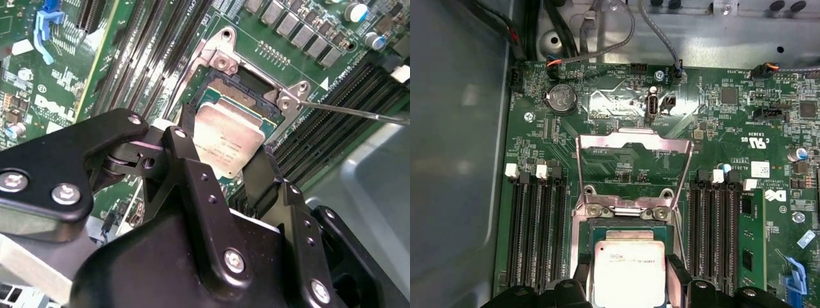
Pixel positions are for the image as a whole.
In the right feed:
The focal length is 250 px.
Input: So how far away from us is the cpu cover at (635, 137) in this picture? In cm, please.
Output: I'd estimate 12.8cm.
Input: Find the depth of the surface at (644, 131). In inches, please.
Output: That's 4.9in.
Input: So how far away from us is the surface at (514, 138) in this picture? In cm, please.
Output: Maybe 18.5cm.
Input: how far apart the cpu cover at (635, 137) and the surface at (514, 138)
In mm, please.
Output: Looks like 102mm.
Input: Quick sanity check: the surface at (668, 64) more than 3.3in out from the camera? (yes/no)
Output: yes
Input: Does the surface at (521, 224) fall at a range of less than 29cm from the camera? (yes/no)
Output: yes
